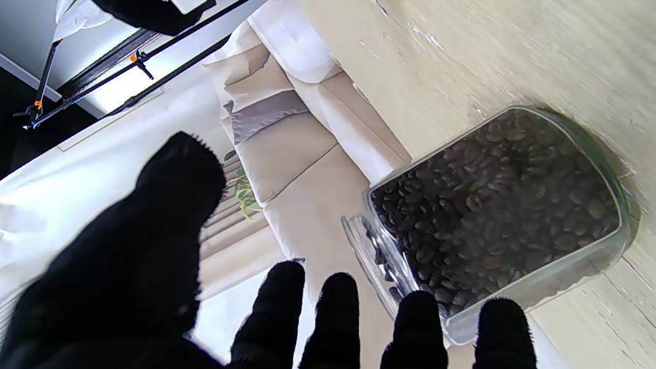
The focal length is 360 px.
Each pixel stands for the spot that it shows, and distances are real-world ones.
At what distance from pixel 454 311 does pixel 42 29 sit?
11.086 feet

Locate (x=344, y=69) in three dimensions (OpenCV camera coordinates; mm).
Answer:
(41, -292, 915)

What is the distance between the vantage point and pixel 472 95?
0.985ft

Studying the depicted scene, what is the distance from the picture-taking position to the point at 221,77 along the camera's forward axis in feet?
3.595

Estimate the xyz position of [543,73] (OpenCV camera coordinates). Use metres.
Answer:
(0.120, -0.062, 0.200)

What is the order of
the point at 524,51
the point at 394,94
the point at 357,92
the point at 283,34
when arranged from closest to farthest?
1. the point at 524,51
2. the point at 394,94
3. the point at 357,92
4. the point at 283,34

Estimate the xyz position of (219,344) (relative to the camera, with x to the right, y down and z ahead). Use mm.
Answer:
(-191, 281, 614)

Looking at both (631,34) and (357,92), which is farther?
(357,92)

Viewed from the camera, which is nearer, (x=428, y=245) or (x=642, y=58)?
(x=642, y=58)

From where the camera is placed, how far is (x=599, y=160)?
0.601 ft

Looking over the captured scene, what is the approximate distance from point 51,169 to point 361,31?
3.560 ft

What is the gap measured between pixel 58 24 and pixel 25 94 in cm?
159.3

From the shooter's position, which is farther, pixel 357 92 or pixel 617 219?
pixel 357 92

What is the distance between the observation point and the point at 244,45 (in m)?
1.072

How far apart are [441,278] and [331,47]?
30.73 inches

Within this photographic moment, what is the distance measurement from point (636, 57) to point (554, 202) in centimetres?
7.3

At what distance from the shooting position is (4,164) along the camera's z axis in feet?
9.052

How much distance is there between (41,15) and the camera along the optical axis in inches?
96.48

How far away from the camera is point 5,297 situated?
2.784ft

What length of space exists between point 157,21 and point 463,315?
0.391 m

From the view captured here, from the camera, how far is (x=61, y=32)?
5.719ft

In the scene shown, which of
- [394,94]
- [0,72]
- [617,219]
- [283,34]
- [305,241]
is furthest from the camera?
[0,72]

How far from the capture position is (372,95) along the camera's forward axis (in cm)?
72.4
